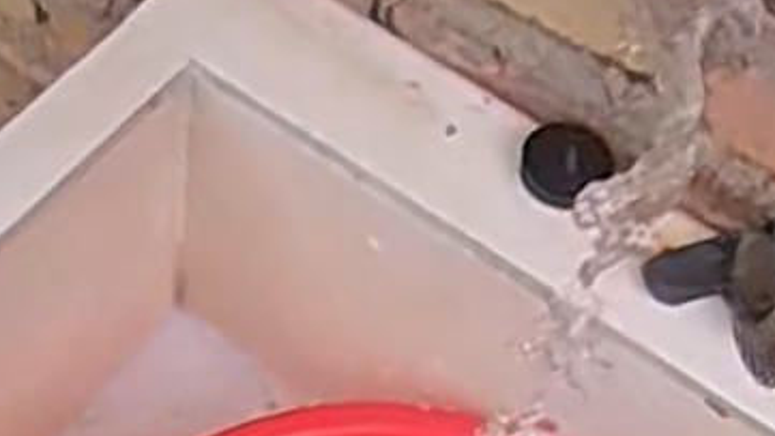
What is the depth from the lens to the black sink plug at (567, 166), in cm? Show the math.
Edge pixels: (518, 166), (616, 166)
True span parallel to the image plane ≈ 4.1 cm
Apparent span = 616 − 518 = 98 px
Focal length ≈ 1510 px
Depth = focal length × true span / apparent span = 1510 × 4.1 / 98 = 63.2 cm
